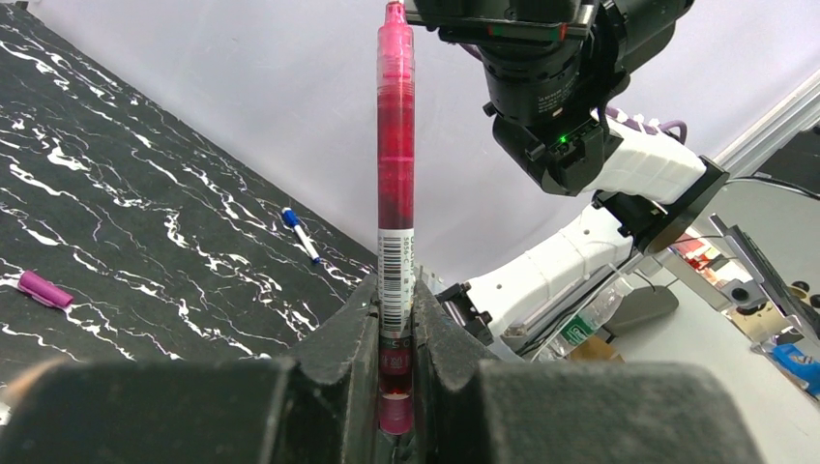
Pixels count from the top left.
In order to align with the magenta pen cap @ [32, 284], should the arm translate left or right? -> left
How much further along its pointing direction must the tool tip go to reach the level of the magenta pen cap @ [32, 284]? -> ~106mm
